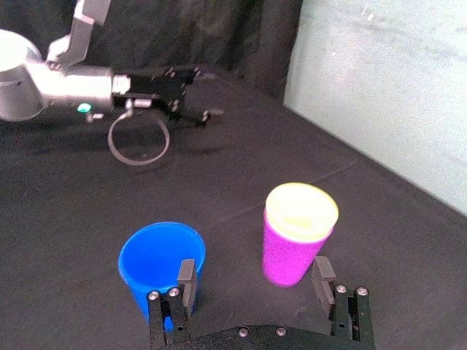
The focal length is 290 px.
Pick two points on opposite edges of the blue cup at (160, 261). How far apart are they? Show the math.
True span ≈ 6.5 cm
Edges: (128, 286), (198, 233)
Span in the image = √((198 − 128)² + (286 − 233)²) = 88 px
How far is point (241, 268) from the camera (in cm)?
31.0
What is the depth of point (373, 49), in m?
0.730
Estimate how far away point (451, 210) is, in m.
0.421
